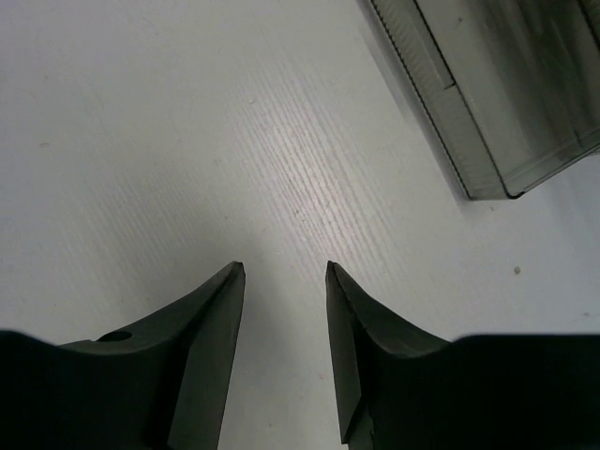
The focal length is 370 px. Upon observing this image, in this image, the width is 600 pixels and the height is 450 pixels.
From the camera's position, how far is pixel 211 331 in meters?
0.095

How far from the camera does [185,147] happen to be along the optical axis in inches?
10.70

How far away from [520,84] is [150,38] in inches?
11.58

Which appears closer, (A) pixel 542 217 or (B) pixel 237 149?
(B) pixel 237 149

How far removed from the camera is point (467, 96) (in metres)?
0.294

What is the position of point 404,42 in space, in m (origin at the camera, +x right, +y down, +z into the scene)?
(0.077, -0.138, 0.268)

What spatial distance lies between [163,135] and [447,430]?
27.4 cm

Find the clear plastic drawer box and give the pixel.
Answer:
(487, 84)

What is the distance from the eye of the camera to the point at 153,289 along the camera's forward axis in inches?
10.65

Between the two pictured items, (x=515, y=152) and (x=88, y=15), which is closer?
(x=88, y=15)

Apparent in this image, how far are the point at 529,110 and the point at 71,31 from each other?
35.9 centimetres

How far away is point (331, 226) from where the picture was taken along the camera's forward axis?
28.3cm

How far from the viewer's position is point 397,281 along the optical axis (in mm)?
289

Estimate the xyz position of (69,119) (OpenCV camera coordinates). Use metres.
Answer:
(-0.167, -0.081, 0.263)

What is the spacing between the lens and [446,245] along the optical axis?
293 mm

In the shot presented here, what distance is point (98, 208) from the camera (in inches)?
10.47

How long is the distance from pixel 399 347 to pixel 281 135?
0.233m
